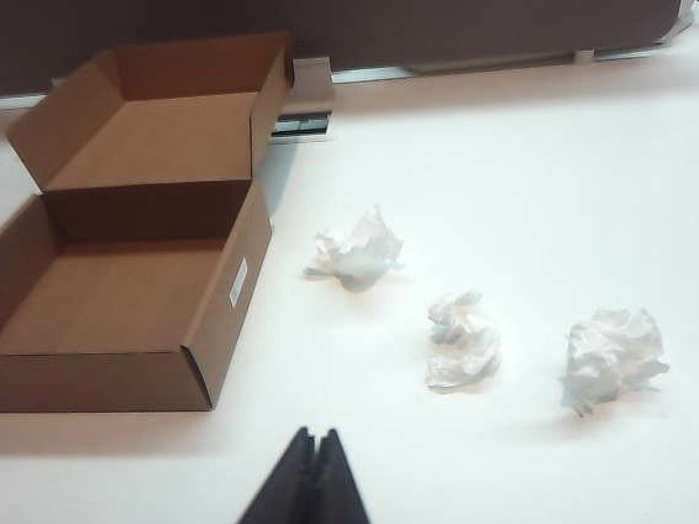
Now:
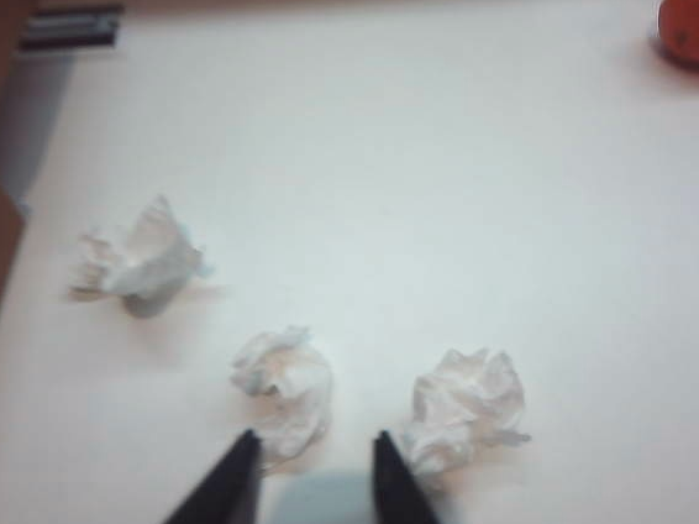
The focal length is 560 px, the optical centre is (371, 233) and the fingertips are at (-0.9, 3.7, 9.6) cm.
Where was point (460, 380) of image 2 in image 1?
[607, 327]
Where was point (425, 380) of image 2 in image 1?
[579, 325]
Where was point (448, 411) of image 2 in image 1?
[599, 343]
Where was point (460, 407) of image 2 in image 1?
[608, 341]
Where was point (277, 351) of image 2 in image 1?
[459, 304]
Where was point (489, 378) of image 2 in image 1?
[632, 326]
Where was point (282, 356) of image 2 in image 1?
[463, 309]
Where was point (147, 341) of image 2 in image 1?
[358, 307]
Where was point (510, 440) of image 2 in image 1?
[652, 371]
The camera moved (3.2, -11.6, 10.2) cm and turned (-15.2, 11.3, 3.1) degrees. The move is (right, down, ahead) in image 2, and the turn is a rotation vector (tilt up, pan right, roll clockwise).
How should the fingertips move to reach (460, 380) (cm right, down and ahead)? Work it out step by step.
In image 1: (607, 327)
Lens distortion: small
With the camera's turn undone = (607, 327) rotated by (15.2, -11.3, -3.1) degrees = (484, 167)
Parallax in y = 167 − 380 = -213 px
Pixels from centre = 167 − 233 = -66 px
Depth = (focal length × move down − pixels from centre × move ahead) ÷ parallax = (560 × (-11.6) − (-66) × 10.2) ÷ (-213) = (-6496 − (-673.2)) ÷ (-213) = -5822.8 ÷ (-213) = 27.3 cm
Right of the camera = (x − centre x) × depth ÷ focal length = (460 − 371) × 27.3 ÷ 560 = 4.3 cm
Down from the camera = (y − centre y) × depth ÷ focal length = (380 − 233) × 27.3 ÷ 560 = 7.2 cm
Offset = (right, down, depth) − fingertips = (4.3, 7.2, 27.3) − (-0.9, 3.7, 9.6) = (5.2, 3.5, 17.7) cm
Would the fingertips close on that exact spot? no
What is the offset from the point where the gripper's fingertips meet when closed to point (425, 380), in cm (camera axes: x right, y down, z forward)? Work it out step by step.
In image 1: (579, 325)
Lens distortion: small
With the camera's turn undone = (579, 325) rotated by (15.2, -11.3, -3.1) degrees = (460, 166)
Parallax in y = 166 − 380 = -214 px
Pixels from centre = 166 − 233 = -67 px
Depth = (focal length × move down − pixels from centre × move ahead) ÷ parallax = (560 × (-11.6) − (-67) × 10.2) ÷ (-214) = (-6496 − (-683.4)) ÷ (-214) = -5812.6 ÷ (-214) = 27.2 cm
Right of the camera = (x − centre x) × depth ÷ focal length = (425 − 371) × 27.2 ÷ 560 = 2.6 cm
Down from the camera = (y − centre y) × depth ÷ focal length = (380 − 233) × 27.2 ÷ 560 = 7.1 cm
Offset = (right, down, depth) − fingertips = (2.6, 7.1, 27.2) − (-0.9, 3.7, 9.6) = (3.5, 3.4, 17.6) cm
Would the fingertips close on that exact spot? no
